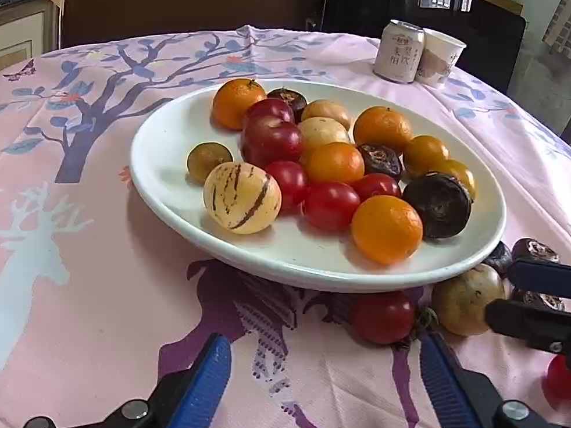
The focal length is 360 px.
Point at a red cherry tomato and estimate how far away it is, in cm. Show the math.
Pixel: (289, 175)
Opposite edges: (281, 160), (298, 206)
Apparent size = √((298 − 281)² + (206 − 160)²) = 49 px
Actual size ≈ 2.9 cm
Distance from the camera = focal length × actual size ÷ apparent size = 360 × 2.9 ÷ 49 = 21.3 cm
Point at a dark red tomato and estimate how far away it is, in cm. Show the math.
Pixel: (331, 204)
Opposite edges: (318, 228), (341, 183)
Apparent size = √((341 − 318)² + (228 − 183)²) = 51 px
Actual size ≈ 2.7 cm
Distance from the camera = focal length × actual size ÷ apparent size = 360 × 2.7 ÷ 51 = 19.1 cm
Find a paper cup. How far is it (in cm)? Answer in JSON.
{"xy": [441, 49], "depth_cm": 45.6}
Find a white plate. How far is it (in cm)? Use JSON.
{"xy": [289, 252], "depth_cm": 18.8}
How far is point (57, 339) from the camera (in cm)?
13.4
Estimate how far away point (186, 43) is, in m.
0.450
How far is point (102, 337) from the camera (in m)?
0.144
